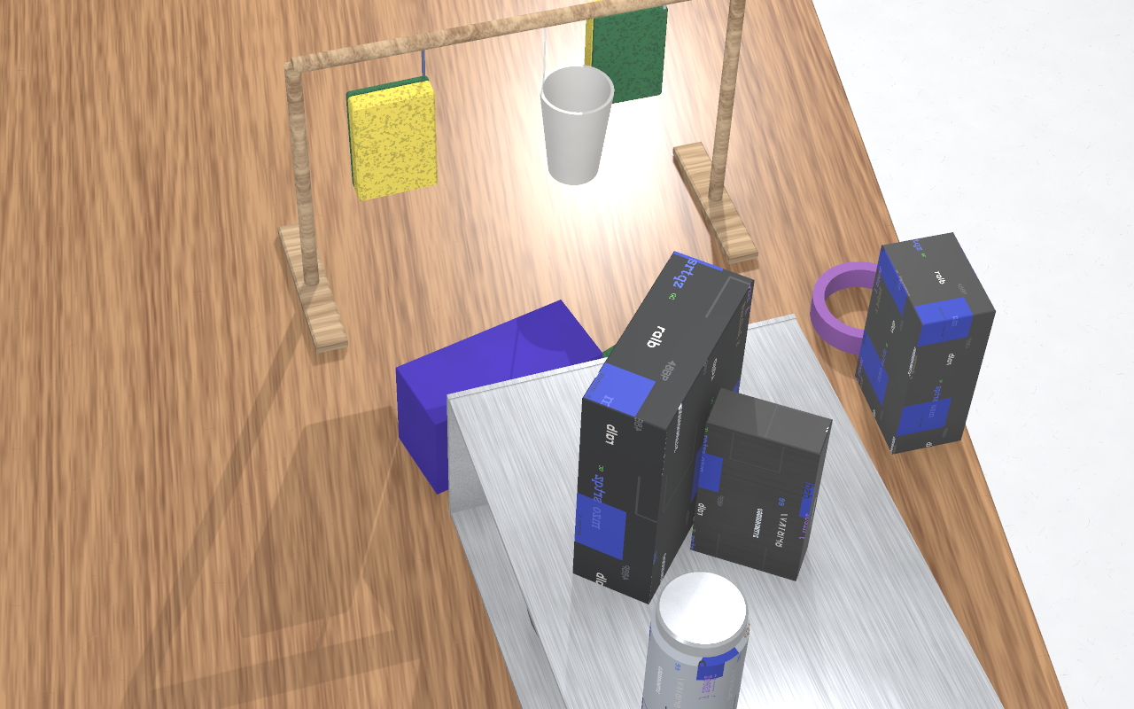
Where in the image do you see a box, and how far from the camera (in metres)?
(656, 424), 1.432 metres

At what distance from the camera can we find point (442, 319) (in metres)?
1.979

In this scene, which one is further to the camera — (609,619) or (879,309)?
(879,309)

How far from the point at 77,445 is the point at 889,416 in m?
0.717

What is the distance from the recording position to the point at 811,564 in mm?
1615

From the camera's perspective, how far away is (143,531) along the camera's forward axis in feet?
5.940

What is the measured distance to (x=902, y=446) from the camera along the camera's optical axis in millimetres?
1883

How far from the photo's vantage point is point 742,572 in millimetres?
1608

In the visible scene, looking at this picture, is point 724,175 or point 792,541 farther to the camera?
point 724,175

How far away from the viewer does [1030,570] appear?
2.817 m

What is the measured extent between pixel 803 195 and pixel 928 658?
661 mm

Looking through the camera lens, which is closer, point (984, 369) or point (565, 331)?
point (565, 331)

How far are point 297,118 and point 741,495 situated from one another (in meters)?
0.545

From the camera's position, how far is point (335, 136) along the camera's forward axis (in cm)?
213.6

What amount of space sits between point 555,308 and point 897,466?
334 millimetres

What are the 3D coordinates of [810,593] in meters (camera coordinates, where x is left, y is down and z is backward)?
(-0.183, 0.180, -1.597)

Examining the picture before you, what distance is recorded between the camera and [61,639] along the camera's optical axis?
1737mm

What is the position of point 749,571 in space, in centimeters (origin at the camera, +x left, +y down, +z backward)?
(-13.9, 16.4, -160.9)
